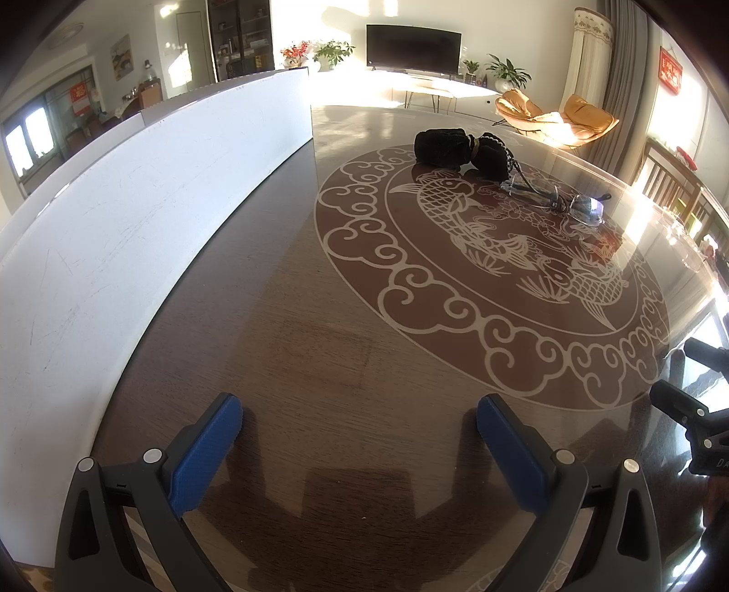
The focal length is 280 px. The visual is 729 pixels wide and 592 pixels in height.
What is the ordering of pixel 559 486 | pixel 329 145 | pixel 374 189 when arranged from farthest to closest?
pixel 329 145, pixel 374 189, pixel 559 486

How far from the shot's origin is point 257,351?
131mm

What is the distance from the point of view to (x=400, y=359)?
0.129 meters

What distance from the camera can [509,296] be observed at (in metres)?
0.151

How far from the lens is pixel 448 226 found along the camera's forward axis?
7.44 inches

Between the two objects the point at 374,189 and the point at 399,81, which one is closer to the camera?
the point at 374,189

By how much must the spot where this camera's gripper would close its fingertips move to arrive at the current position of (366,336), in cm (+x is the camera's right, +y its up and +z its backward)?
(0.4, 2.5, -0.6)

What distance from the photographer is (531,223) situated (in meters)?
0.199

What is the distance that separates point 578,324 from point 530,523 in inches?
4.82

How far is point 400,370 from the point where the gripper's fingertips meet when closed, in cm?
2.3

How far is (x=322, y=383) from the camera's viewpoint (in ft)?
0.401

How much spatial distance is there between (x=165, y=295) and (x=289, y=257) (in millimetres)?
87

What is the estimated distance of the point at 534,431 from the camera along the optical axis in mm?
75

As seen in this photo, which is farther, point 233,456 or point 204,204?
point 204,204

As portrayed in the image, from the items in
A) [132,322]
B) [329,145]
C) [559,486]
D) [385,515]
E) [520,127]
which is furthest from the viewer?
[520,127]

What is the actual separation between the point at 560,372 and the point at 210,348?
187mm

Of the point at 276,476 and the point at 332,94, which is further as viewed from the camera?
the point at 332,94

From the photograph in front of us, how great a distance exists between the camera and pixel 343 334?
5.39 inches

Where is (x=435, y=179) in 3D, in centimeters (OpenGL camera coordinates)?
(7.3, 12.9, -23.4)

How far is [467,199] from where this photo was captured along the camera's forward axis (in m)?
0.214

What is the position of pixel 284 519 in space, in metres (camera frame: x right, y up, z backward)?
(-0.029, -0.080, -0.087)

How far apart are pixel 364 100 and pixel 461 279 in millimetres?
2883

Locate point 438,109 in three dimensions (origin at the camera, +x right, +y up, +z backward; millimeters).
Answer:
(764, 1942, -2035)

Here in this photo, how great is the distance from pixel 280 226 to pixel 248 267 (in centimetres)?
4.4

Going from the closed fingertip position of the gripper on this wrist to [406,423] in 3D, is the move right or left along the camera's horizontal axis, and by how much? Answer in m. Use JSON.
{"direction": "right", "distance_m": 0.021}

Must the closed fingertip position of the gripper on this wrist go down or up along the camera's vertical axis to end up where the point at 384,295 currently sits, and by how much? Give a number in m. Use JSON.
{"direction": "up", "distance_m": 0.046}

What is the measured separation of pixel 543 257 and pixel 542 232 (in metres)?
0.037
